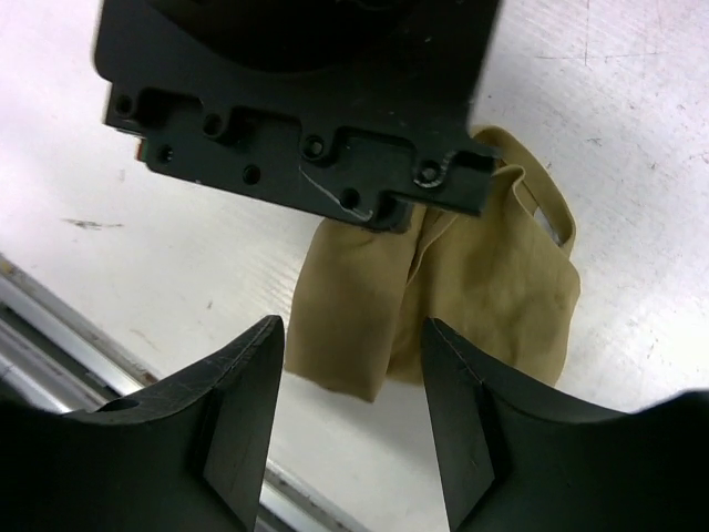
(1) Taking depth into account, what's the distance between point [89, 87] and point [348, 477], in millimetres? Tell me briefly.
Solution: Close to 215mm.
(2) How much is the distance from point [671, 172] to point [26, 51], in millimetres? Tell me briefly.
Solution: roughly 292mm
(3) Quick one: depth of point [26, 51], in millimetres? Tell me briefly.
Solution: Depth: 205mm.
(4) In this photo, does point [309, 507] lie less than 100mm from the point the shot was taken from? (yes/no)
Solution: No
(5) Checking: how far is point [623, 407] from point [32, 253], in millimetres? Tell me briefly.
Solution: Somewhere around 276mm.
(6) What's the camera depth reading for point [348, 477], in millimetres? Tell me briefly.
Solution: Point [348, 477] sits about 193mm away.
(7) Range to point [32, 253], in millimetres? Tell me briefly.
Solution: Point [32, 253] sits about 209mm away.
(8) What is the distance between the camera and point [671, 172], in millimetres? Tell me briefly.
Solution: It's about 172mm away.
